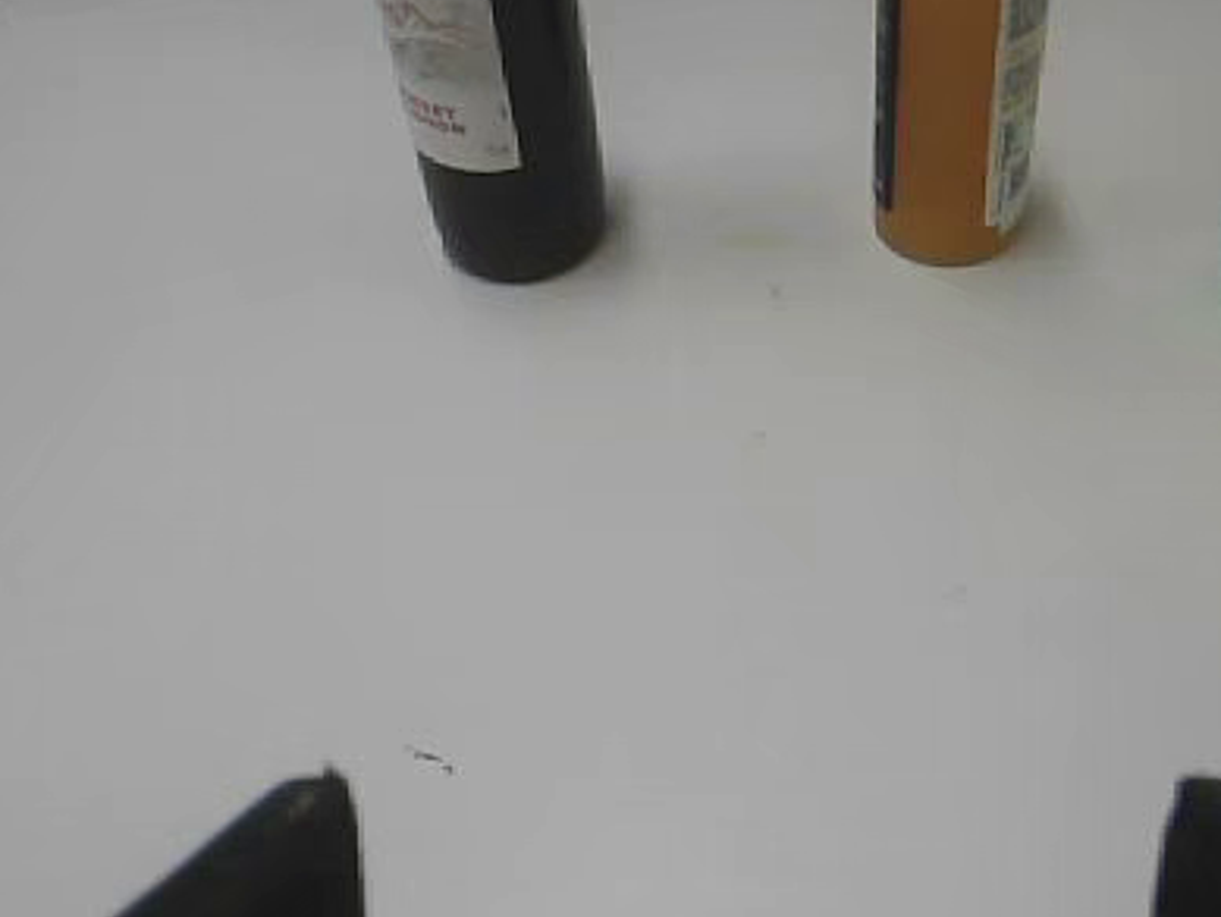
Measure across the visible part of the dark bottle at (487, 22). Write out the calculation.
True span ≈ 5.6 cm
Edge pixels: (389, 36), (575, 10)
Span in pixels = √((575 - 389)² + (36 - 10)²) = 188 px
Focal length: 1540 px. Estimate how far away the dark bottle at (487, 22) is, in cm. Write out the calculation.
Depth = focal length × true span / span in pixels = 1540 × 5.6 / 188 = 45.9 cm
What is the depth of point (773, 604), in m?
0.432
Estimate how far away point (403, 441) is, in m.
0.478
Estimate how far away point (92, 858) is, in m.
0.386
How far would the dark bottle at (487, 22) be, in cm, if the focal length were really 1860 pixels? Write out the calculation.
Depth = focal length × true span / span in pixels = 1860 × 5.6 / 188 = 55.4 cm
